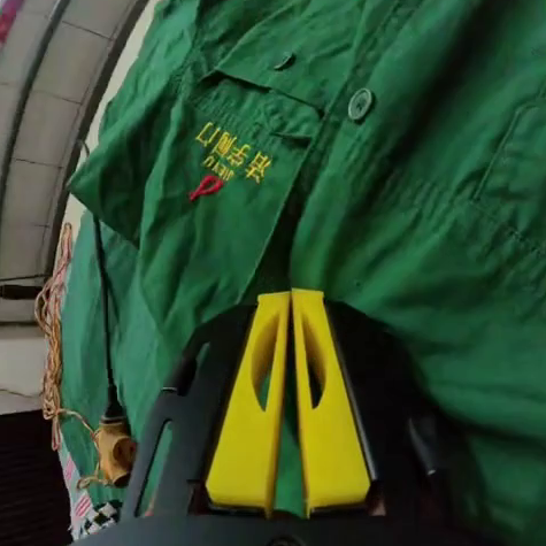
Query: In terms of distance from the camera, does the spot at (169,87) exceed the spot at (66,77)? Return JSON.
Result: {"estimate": false}
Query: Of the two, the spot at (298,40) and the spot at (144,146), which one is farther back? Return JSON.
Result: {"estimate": "spot at (144,146)"}
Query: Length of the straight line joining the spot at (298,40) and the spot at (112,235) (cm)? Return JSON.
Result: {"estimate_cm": 31.8}
